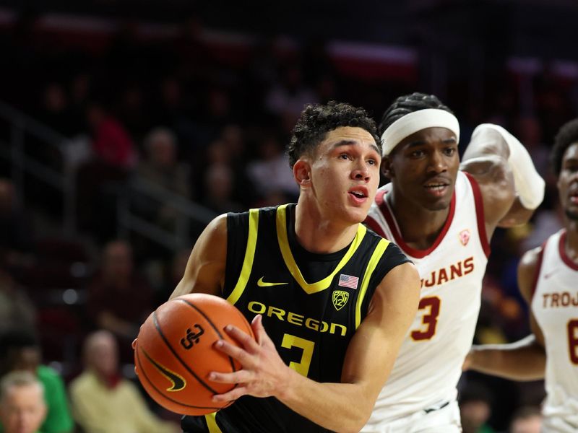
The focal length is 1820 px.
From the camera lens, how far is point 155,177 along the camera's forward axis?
18500mm

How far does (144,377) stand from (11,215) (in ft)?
34.8

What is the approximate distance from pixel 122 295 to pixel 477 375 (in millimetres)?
3159

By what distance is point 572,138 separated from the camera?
923 centimetres

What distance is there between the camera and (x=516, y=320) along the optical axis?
56.6ft

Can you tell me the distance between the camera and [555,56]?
30062 millimetres

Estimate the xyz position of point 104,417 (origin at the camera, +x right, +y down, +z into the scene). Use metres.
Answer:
(-1.38, 1.50, 13.61)

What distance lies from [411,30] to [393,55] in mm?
1351

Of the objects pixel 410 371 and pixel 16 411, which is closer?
pixel 410 371

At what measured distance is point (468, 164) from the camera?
339 inches

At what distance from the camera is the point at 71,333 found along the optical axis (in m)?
15.7

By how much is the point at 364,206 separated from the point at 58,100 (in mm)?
12987

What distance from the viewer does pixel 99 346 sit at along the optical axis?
13.5 meters

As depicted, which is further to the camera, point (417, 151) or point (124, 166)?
point (124, 166)

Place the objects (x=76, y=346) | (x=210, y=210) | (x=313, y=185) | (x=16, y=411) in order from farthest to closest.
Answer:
(x=210, y=210) → (x=76, y=346) → (x=16, y=411) → (x=313, y=185)

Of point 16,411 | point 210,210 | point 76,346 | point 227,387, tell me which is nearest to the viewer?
point 227,387

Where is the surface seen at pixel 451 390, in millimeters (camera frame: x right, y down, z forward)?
(713, 763, 7980)

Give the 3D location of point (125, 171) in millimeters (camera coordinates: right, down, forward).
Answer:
(-1612, -445, 17967)

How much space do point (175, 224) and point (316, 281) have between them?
11.7 meters

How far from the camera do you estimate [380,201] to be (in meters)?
8.09

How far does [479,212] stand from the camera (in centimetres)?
811

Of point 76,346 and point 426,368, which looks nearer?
point 426,368

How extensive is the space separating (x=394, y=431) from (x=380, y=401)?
0.14m
